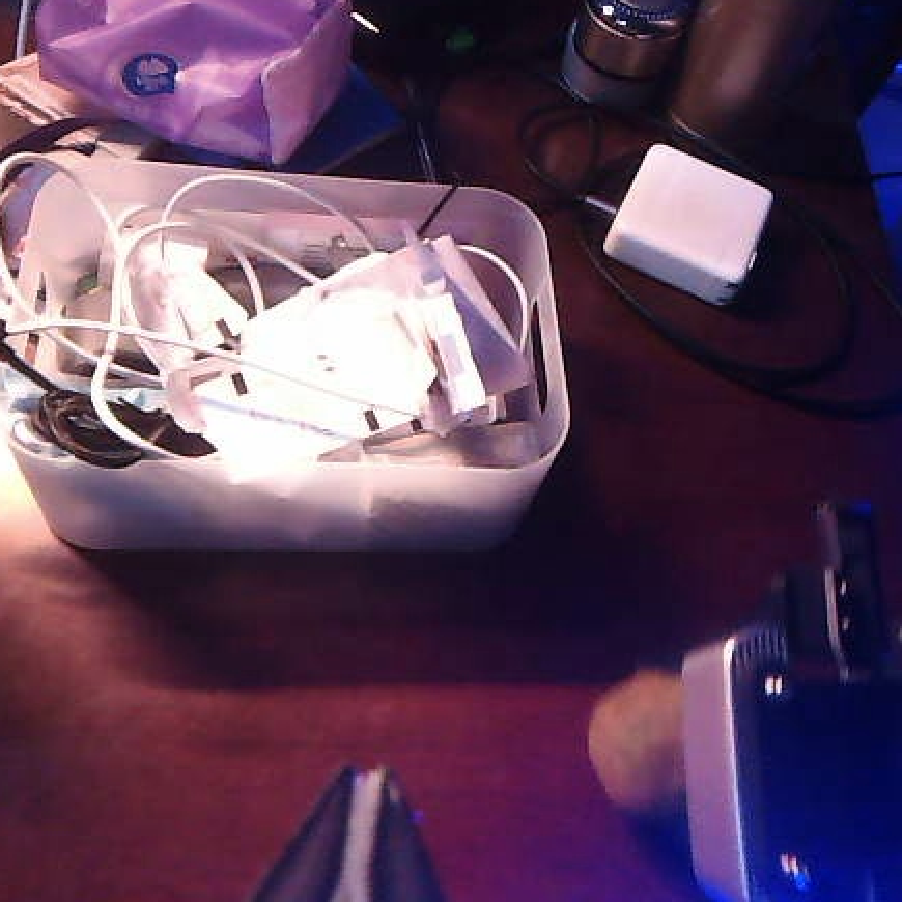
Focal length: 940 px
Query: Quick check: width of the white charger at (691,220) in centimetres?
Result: 8
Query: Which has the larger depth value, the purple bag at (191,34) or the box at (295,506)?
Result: purple bag
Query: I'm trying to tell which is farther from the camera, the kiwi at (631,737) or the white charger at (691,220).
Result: white charger
